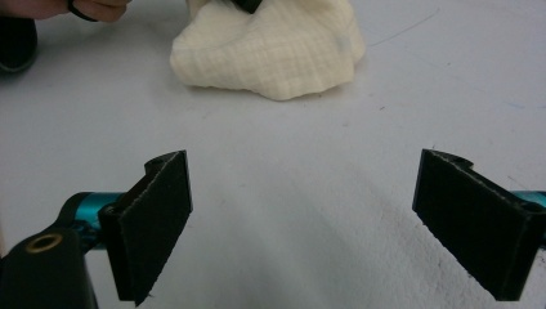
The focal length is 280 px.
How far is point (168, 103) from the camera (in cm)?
19.5
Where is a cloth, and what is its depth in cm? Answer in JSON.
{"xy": [271, 52], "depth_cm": 18.7}
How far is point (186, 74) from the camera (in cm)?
19.6
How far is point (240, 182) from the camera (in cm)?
15.6
